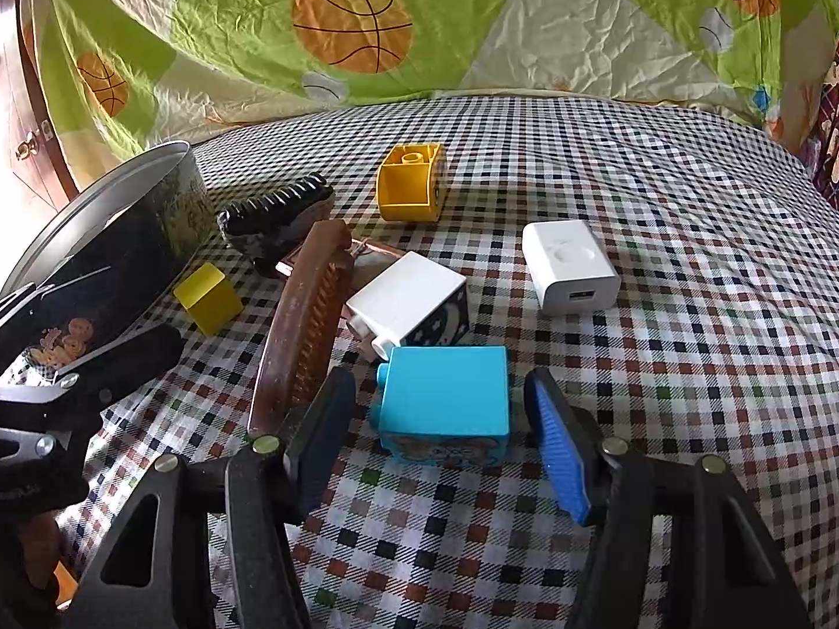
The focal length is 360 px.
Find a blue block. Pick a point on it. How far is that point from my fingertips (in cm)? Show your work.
Where the fingertips would meet: pixel (440, 380), depth ≈ 12.9 cm
Blue block: pixel (441, 410), depth ≈ 9.8 cm
Ahead = object depth - fingertip depth = 9.8 - 12.9 = -3.1 cm
Right of the fingertips ≈ 0.0 cm
Down from the fingertips ≈ 0.0 cm
Straight-line distance = √(ahead² + right² + down²) = √((-3.1)² + 0.0² + 0.0²) = 3.1 cm
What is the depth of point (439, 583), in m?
0.08
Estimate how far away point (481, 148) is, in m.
0.30
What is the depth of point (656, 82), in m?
0.36
